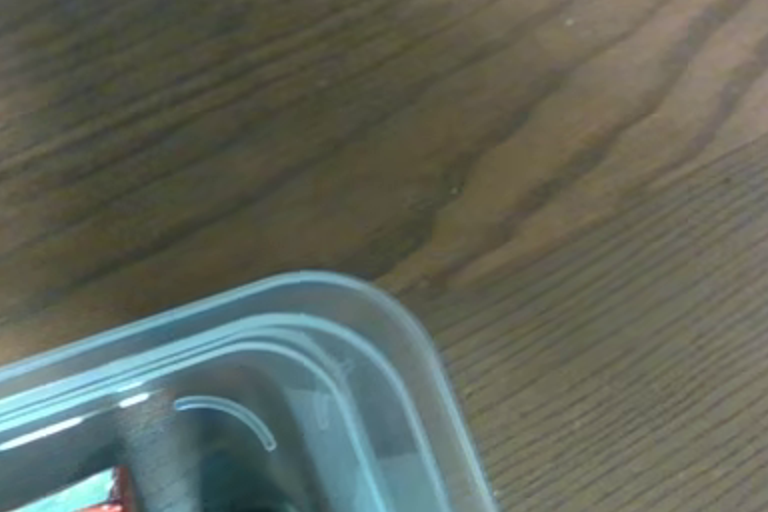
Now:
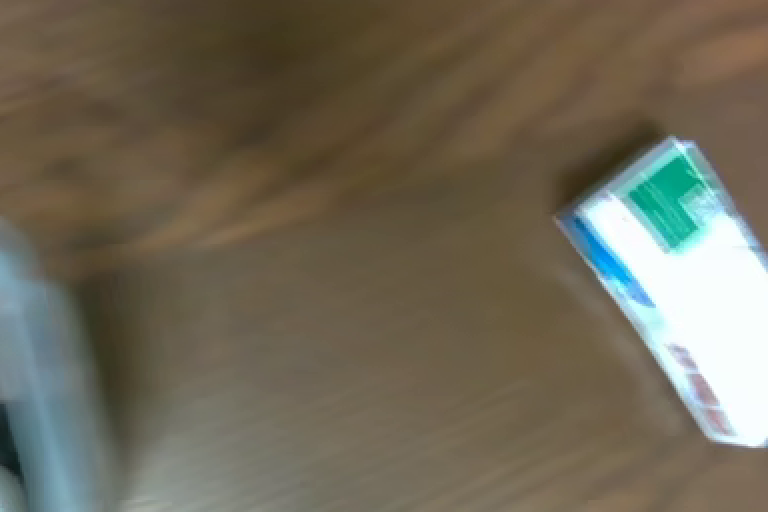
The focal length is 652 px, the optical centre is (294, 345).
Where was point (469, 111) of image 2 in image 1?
[760, 67]
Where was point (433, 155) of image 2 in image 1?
[726, 126]
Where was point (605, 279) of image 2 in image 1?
out of view
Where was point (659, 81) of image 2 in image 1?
out of view
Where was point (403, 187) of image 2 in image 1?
[698, 171]
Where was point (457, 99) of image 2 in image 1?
[744, 52]
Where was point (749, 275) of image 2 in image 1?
out of view
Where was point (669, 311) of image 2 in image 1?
out of view
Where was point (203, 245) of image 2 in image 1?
[463, 274]
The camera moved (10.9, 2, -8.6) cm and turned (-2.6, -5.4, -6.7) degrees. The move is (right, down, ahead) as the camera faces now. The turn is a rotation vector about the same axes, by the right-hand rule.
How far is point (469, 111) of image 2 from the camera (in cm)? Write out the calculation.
Match in image 1: (760, 67)
Lens distortion: small
Corrected for the turn = (760, 67) rotated by (2.6, 5.4, 6.7) degrees = (906, 74)
Parallax in x = 906 - 469 = 437 px
Pixels from centre = 906 - 294 = 612 px
Depth = (focal length * move right - pixels from centre * move ahead) / parallax = (652 * 10.9 - 612 * (-8.6)) / 437 = (7106.8 - (-5263.2)) / 437 = 12370 / 437 = 28.3 cm
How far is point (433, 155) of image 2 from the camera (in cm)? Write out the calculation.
Match in image 1: (726, 126)
Lens distortion: small
Corrected for the turn = (726, 126) rotated by (2.6, 5.4, 6.7) degrees = (856, 136)
Parallax in x = 856 - 433 = 423 px
Pixels from centre = 856 - 294 = 562 px
Depth = (focal length * move right - pixels from centre * move ahead) / parallax = (652 * 10.9 - 562 * (-8.6)) / 423 = (7106.8 - (-4833.2)) / 423 = 11940 / 423 = 28.2 cm
